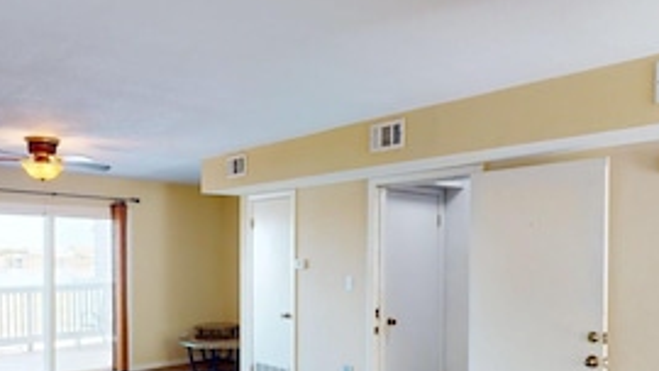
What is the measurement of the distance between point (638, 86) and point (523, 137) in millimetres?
672

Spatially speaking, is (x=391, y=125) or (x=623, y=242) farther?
(x=391, y=125)

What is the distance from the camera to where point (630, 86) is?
3184mm

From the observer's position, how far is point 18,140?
514 centimetres

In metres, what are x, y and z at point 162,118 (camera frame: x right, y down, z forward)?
(-1.19, -0.44, 4.38)

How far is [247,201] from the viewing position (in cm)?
610

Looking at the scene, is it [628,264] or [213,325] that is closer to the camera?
[628,264]

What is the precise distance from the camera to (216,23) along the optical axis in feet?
8.89

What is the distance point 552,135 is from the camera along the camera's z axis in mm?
3481

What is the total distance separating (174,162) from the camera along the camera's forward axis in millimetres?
6304

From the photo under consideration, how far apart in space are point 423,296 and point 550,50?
277 centimetres

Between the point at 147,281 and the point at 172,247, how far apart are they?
0.55 meters

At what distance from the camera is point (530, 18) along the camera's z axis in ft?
8.77

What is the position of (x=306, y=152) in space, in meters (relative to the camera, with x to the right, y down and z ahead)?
(-0.19, -0.24, 5.09)

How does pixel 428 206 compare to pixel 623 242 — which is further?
pixel 428 206

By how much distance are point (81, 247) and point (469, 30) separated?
6087mm

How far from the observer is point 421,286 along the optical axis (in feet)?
17.2

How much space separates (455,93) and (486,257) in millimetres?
1058

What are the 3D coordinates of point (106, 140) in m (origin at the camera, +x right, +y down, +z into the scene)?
(-1.85, -0.34, 5.09)

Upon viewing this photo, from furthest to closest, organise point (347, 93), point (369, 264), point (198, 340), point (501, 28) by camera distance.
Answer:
1. point (198, 340)
2. point (369, 264)
3. point (347, 93)
4. point (501, 28)

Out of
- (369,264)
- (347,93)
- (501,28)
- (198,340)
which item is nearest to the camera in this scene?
(501,28)

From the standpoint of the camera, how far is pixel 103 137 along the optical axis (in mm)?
4991

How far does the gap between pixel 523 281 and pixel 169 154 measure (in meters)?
3.63
